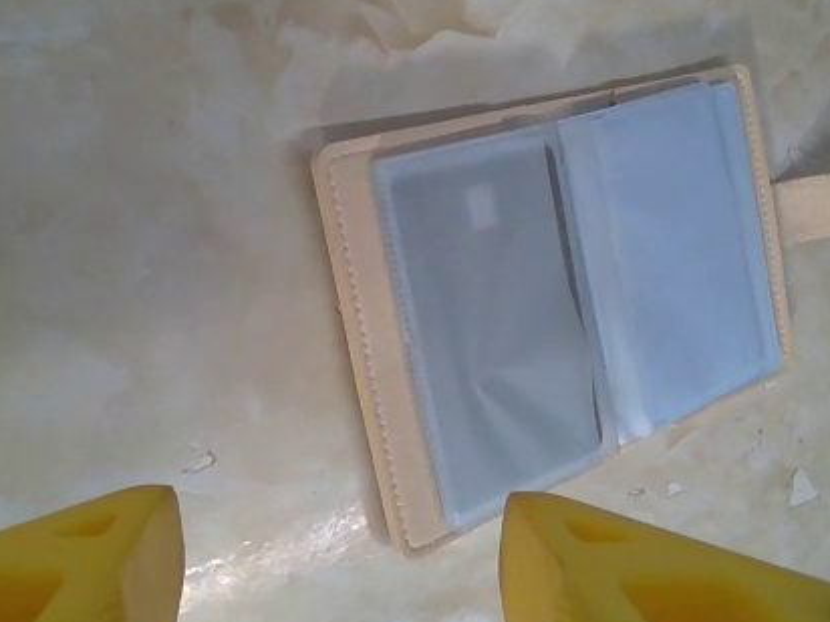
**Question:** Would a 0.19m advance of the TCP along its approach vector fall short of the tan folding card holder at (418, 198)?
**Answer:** no

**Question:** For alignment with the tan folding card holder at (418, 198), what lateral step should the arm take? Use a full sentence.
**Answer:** The left-right offset of the tan folding card holder at (418, 198) with respect to the end effector is 1.9cm right.

